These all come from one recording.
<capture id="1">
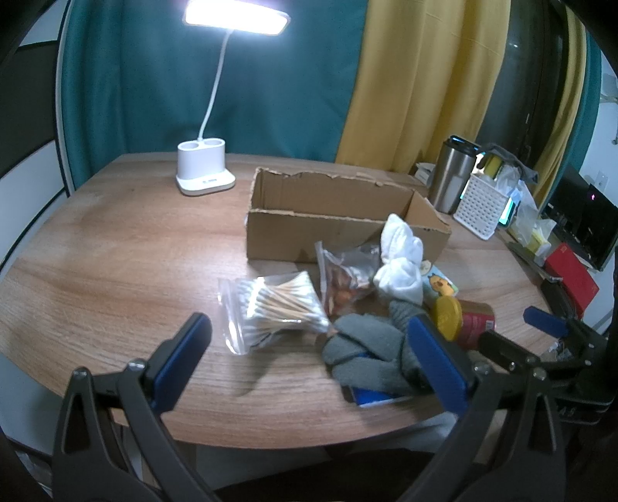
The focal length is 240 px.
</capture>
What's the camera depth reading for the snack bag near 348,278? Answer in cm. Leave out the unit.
22.6
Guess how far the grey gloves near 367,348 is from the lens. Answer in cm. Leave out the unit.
17.0
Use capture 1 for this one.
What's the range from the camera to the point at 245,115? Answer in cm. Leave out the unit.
47.6
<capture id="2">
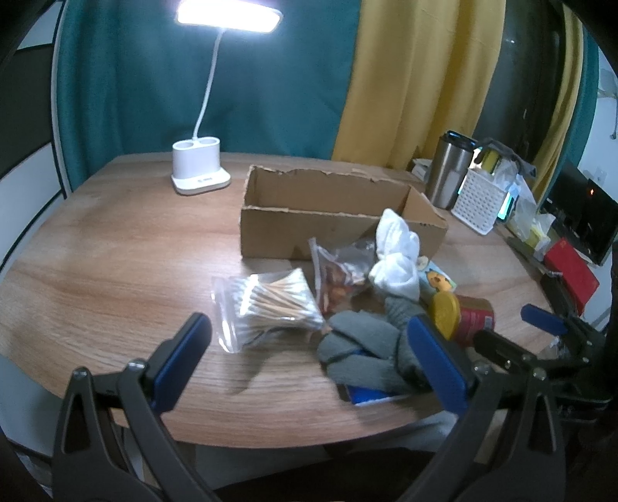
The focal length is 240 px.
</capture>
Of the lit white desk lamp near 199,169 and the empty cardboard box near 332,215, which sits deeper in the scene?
lit white desk lamp
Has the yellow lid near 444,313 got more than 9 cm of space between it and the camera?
Yes
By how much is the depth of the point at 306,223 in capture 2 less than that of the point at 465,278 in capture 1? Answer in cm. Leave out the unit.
6.5
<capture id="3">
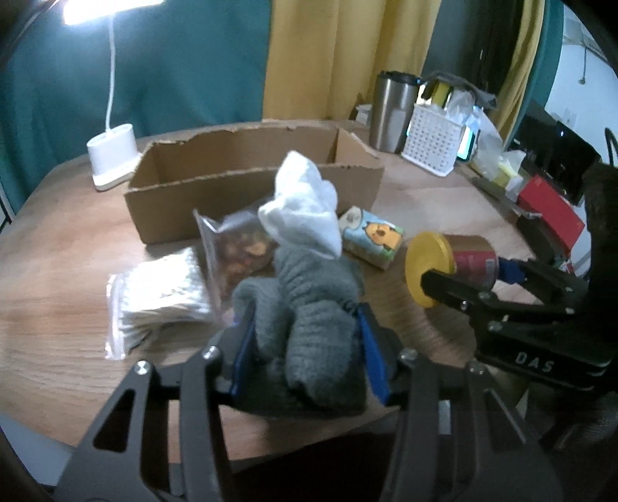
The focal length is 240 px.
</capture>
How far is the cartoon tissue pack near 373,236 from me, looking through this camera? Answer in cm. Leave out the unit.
21.3
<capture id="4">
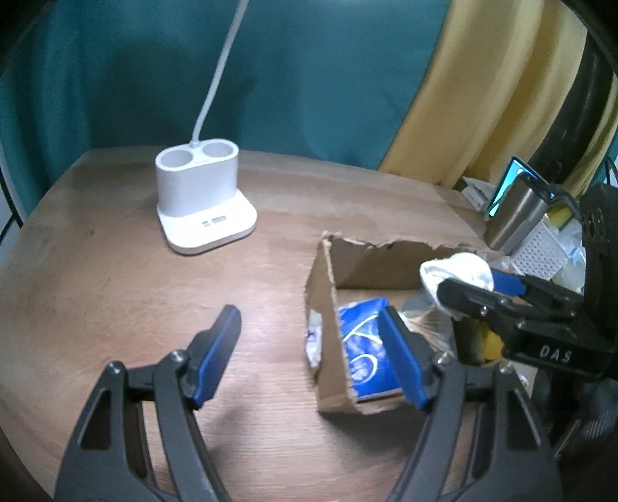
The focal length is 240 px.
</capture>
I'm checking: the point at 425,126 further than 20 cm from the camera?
Yes
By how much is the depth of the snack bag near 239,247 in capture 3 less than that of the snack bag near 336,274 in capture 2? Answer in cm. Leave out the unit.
4.8
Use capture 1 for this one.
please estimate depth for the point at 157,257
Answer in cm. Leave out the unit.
24.2
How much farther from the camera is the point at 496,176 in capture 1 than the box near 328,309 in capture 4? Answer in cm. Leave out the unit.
22.2
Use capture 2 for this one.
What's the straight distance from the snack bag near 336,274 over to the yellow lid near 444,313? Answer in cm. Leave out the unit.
11.3
